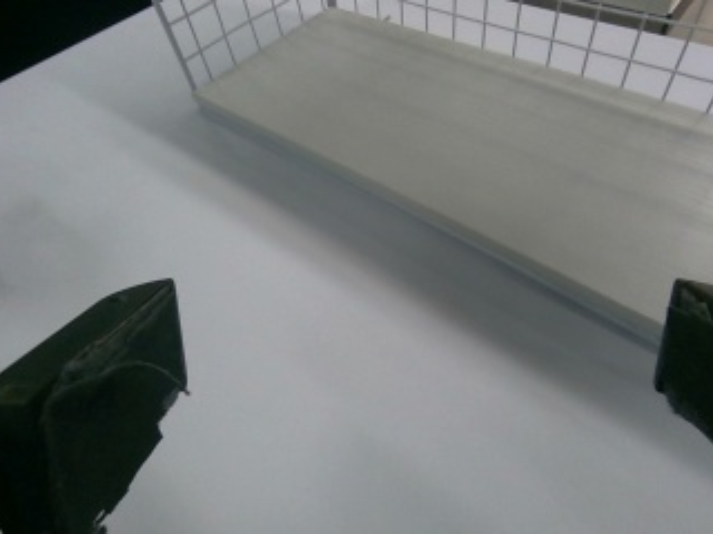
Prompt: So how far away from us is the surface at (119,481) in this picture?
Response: Maybe 7.0 centimeters.

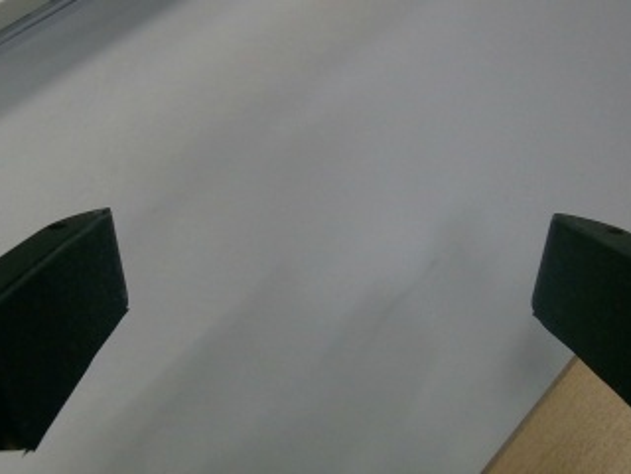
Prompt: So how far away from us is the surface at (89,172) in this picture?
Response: Maybe 15.6 centimeters.

